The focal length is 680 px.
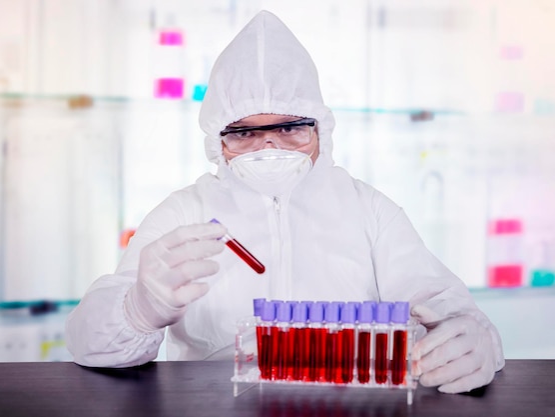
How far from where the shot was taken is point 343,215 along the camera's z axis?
1562 millimetres

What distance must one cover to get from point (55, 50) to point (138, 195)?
1.84 ft

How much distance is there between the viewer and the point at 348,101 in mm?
2418

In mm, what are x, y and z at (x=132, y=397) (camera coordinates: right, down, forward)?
(-204, 266, 962)

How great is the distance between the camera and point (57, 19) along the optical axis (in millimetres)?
2304

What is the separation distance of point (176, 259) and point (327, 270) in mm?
482

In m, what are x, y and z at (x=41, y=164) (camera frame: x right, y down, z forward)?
(-0.79, -0.15, 2.28)

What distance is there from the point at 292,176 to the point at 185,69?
3.56 feet

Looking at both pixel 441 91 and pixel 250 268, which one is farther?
pixel 441 91

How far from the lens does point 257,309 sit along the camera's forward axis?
100cm

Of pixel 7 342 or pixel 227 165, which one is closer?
pixel 227 165

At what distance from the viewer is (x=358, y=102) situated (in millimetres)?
2420

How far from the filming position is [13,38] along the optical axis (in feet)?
7.52

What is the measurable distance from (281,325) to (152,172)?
4.78 ft

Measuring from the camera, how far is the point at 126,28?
234 centimetres

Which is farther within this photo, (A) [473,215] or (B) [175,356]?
(A) [473,215]

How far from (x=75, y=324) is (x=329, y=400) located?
0.57m

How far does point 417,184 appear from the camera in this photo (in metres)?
2.42

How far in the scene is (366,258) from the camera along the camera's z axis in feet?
5.02

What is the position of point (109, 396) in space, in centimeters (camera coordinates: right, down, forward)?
(-24, 27, 97)

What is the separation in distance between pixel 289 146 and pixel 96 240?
1035 mm
